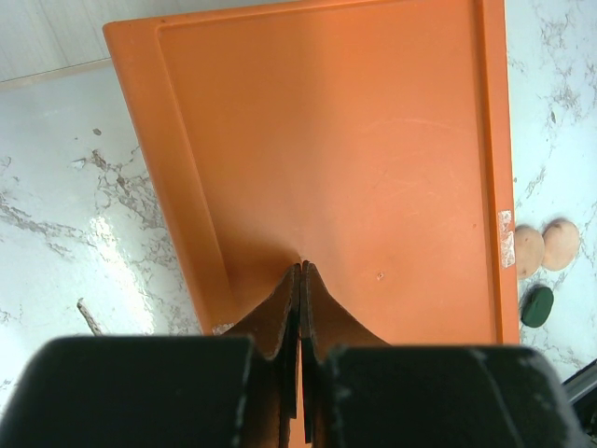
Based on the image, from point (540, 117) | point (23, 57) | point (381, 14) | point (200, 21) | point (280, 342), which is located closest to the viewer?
point (280, 342)

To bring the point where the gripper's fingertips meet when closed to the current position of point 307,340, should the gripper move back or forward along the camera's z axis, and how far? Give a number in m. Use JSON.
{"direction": "back", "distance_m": 0.071}

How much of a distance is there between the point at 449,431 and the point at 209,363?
2.1cm

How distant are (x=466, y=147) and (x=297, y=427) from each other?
0.473 ft

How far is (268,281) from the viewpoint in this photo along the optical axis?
5.88 inches

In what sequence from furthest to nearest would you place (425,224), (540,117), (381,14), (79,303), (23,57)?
(540,117), (79,303), (23,57), (425,224), (381,14)

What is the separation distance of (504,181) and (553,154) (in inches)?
11.47

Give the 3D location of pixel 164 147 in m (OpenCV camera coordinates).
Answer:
(-0.047, -0.026, 0.123)

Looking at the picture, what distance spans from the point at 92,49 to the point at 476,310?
0.276 m

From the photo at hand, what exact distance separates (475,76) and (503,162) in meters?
0.044

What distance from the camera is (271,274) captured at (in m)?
0.149

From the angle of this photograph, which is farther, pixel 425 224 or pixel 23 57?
pixel 23 57

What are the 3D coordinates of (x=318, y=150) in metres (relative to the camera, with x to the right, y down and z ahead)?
(0.006, -0.029, 0.145)

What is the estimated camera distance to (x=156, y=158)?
4.83 inches

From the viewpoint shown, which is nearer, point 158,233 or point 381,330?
point 381,330

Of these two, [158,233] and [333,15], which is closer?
[333,15]

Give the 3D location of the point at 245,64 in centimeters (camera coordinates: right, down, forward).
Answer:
(-2.0, -5.6, 12.7)

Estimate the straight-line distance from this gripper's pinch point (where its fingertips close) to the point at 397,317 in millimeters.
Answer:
62

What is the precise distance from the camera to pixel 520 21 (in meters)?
0.350

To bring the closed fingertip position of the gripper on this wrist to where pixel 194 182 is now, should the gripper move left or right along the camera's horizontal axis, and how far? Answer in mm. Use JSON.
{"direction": "left", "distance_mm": 37}

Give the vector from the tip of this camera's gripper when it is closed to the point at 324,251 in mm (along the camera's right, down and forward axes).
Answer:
(10, -7, 7)

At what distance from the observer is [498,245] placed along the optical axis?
0.187 metres

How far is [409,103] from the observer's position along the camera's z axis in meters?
0.156

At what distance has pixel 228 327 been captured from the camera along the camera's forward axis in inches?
5.81

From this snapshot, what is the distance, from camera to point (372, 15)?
141 mm

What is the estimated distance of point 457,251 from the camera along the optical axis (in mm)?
183

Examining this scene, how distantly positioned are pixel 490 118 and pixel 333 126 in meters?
0.079
